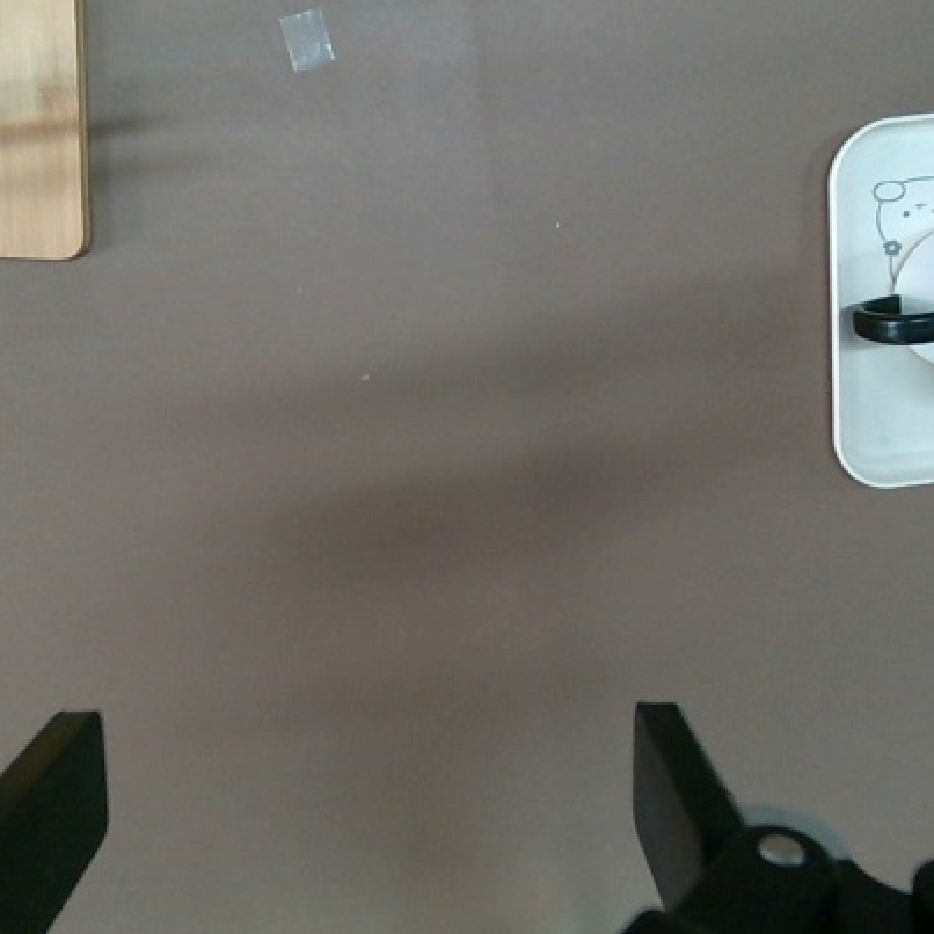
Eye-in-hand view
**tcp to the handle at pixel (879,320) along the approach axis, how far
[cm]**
31.5 centimeters.

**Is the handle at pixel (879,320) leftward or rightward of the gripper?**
Right.

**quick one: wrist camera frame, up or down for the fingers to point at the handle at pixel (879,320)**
Up.

